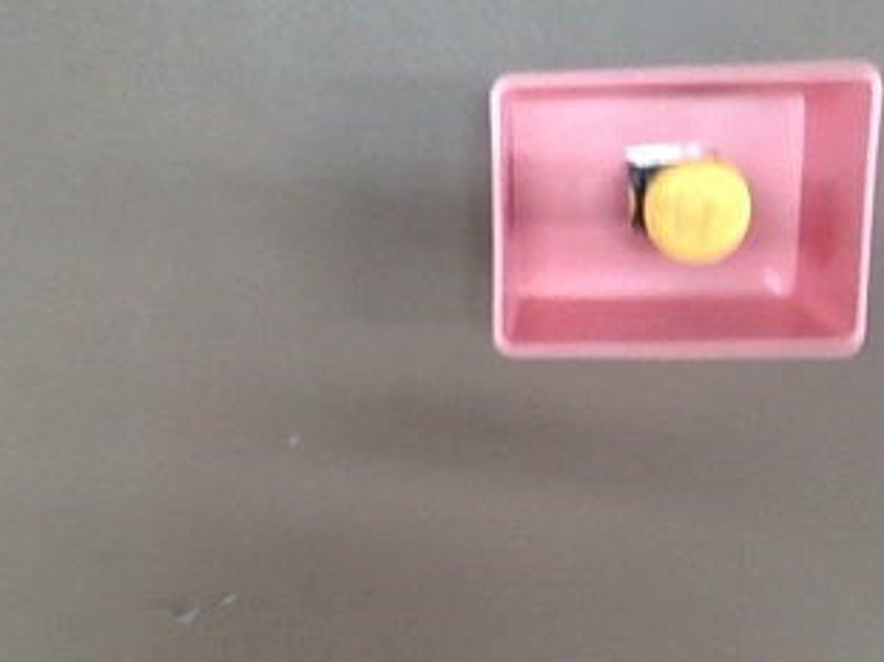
how wide the yellow button is?
A: 3.9 cm
B: 1.9 cm
A
How far is the yellow button from where the picture was taken?
A: 73.7 cm
B: 12.7 cm
C: 22.8 cm
D: 41.0 cm
D
